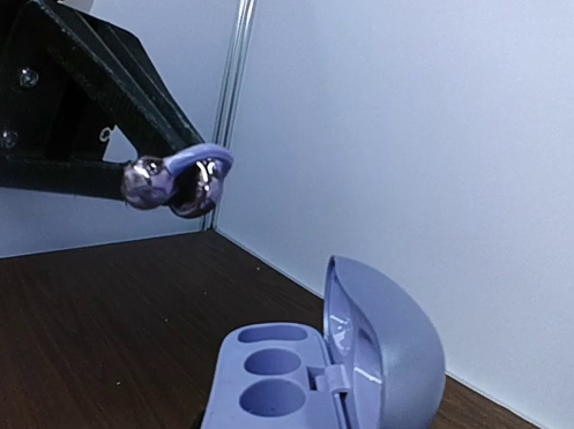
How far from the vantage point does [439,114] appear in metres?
0.570

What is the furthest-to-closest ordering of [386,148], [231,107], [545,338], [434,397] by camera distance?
[231,107]
[386,148]
[545,338]
[434,397]

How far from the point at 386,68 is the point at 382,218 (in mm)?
256

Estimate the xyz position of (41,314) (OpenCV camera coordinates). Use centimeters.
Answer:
(-35.0, 14.3, 47.0)

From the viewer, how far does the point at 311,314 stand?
65.9cm

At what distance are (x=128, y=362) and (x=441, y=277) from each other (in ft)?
1.558

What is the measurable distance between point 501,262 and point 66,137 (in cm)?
56.8

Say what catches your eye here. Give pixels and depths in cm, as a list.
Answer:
- lavender charging case (280, 420): 6.4 cm

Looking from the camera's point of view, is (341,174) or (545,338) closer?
(545,338)

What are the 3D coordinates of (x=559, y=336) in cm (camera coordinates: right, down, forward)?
(39.8, 17.4, 45.7)

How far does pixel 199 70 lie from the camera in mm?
809

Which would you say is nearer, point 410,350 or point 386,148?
point 410,350

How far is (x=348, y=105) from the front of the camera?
680 mm

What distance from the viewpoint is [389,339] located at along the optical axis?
0.066 m

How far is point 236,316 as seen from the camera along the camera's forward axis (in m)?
0.603

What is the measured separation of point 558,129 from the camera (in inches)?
17.64

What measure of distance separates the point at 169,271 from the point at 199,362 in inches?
9.83

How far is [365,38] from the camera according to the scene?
64.1cm
